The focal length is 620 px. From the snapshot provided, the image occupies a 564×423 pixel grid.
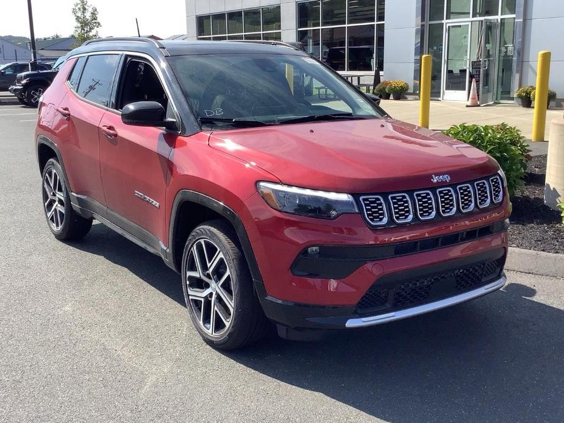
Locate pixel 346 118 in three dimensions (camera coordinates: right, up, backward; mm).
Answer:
(474, 682, -4516)

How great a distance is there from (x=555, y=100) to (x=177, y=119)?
52.2 ft

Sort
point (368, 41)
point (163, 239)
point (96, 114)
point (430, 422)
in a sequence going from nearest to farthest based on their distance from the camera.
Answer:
point (430, 422)
point (163, 239)
point (96, 114)
point (368, 41)

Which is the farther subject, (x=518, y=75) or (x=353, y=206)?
(x=518, y=75)

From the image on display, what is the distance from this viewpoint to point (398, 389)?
11.2 ft

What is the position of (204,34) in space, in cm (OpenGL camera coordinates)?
(-421, 962, -3344)

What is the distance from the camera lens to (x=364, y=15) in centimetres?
2395

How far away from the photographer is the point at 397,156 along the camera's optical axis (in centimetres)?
350

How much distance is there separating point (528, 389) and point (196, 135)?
2455 millimetres

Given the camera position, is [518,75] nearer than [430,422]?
No

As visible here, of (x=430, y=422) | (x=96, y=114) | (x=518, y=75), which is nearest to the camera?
(x=430, y=422)

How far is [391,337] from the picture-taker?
4.04 m

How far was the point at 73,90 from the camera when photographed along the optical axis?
18.7ft

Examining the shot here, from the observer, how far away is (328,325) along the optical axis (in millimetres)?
3205

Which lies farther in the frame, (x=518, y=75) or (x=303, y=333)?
(x=518, y=75)

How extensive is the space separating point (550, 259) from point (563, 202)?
50.0 inches

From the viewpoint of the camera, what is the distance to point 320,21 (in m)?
26.1

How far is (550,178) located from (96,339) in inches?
191

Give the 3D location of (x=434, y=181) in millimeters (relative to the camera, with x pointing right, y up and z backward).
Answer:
(830, 161, -3352)

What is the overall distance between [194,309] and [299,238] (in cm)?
121

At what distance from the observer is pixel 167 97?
427cm

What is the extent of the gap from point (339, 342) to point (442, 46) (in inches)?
725

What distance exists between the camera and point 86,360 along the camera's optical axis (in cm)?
377
